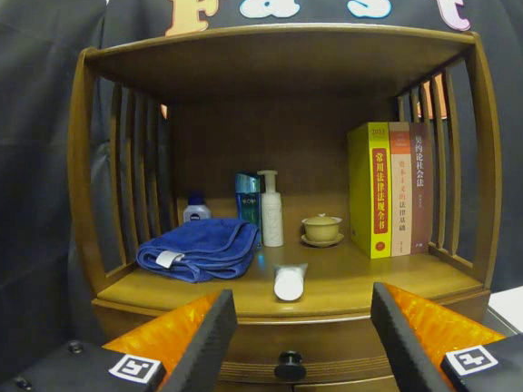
d(the closed drawer located at (x=293, y=346), the spot at pixel (x=159, y=18)): 54.5 inches.
shallower of the spot at pixel (x=294, y=160) and the closed drawer located at (x=293, y=346): The closed drawer located at (x=293, y=346).
depth to the spot at pixel (x=159, y=18): 40.0 inches.
the spot at pixel (x=402, y=296) distance from viewpoint: 4.8 inches.
nearer to lens (the spot at pixel (x=282, y=295) / the spot at pixel (x=142, y=1)): The spot at pixel (x=282, y=295).
viewer distance to the spot at pixel (x=96, y=184): 39.2 inches.
depth to the spot at pixel (x=293, y=353): 13.1 inches.
3D dist the spot at pixel (x=142, y=1) to the spot at pixel (x=96, y=184): 38.4 inches.
